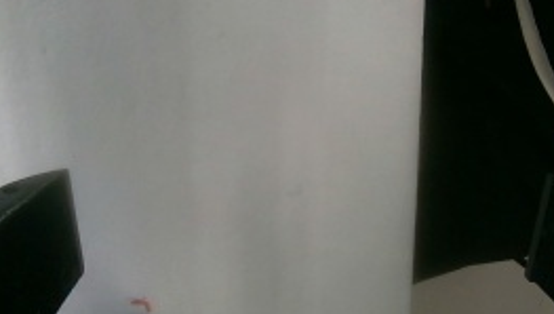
Question: Work out how far the spot at (209, 243) is from the camera's viewpoint. I need it in centimetres.
Answer: 23.1 cm

Question: From this vantage point, how far off is the spot at (125, 275), in centimetres?
Answer: 23.3 cm

Question: the spot at (472, 74) or the spot at (302, 36) nearer to camera
Answer: the spot at (302, 36)

